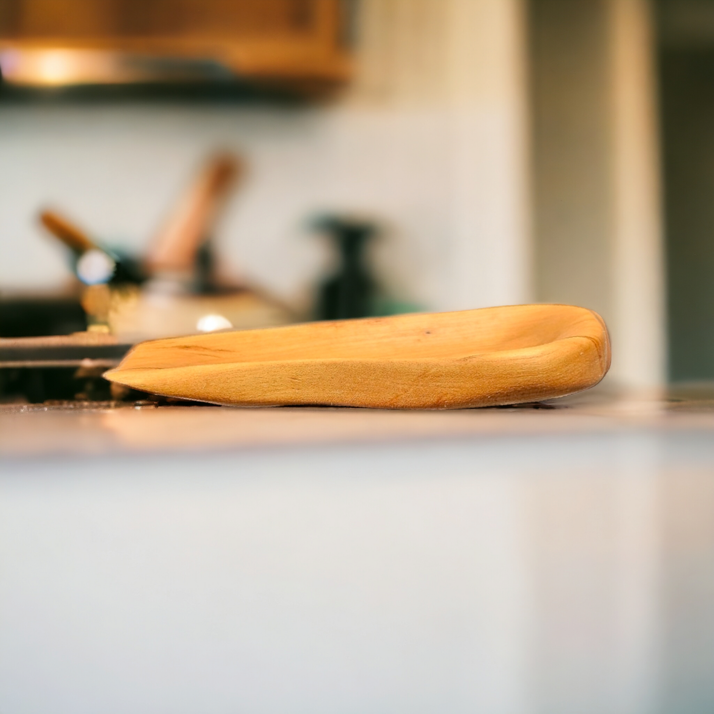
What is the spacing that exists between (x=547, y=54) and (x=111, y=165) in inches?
33.7

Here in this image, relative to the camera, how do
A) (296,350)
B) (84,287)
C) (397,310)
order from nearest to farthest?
(296,350) → (84,287) → (397,310)

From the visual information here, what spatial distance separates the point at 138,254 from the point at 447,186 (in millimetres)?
593

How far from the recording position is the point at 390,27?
1087 millimetres

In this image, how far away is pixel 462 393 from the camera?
0.27 meters

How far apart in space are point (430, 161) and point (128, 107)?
560 millimetres

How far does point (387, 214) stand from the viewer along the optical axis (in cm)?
112

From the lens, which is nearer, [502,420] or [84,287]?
[502,420]

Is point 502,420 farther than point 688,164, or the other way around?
point 688,164

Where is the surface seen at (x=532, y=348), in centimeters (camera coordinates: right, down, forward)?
(8, 0, 26)

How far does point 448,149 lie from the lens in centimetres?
113

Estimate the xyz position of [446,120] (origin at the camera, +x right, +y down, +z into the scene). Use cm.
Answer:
(17, -46, 113)

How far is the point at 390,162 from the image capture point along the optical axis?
1.11 metres

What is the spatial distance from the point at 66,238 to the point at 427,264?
0.66m

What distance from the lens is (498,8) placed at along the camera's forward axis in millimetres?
1094

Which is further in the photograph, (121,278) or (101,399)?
(121,278)

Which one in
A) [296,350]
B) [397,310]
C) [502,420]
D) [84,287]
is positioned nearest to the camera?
[502,420]

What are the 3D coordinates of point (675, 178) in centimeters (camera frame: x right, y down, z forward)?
(63, -36, 116)

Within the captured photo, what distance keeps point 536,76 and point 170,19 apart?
0.69 m

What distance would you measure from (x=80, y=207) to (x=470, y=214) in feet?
2.37

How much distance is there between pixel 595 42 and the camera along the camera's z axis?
114 centimetres

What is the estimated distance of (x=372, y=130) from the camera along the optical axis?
43.2 inches

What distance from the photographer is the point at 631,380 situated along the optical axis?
116 cm
